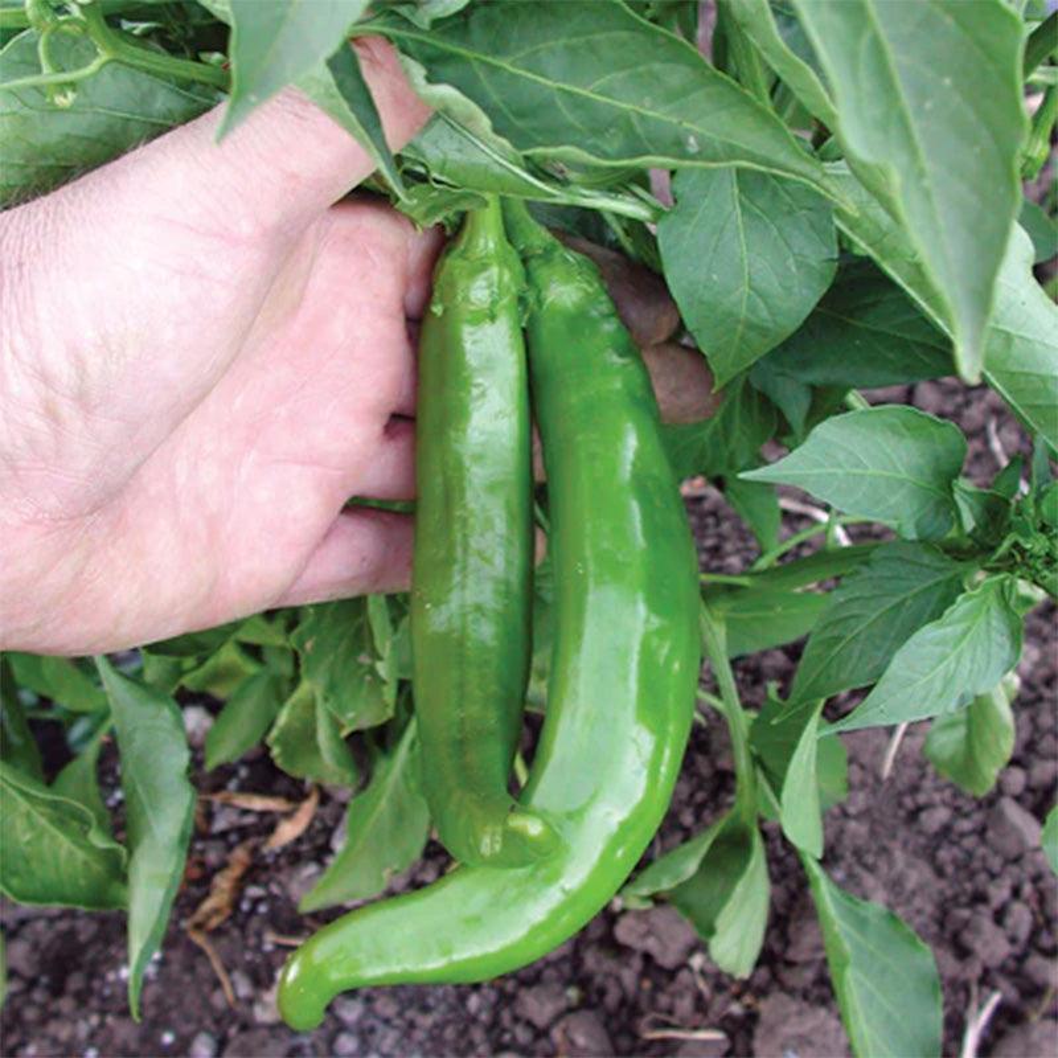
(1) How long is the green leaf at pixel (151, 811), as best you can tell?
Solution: Approximately 8.2 cm.
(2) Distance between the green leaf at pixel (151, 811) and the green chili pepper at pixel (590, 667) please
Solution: That's roughly 12.7 cm.
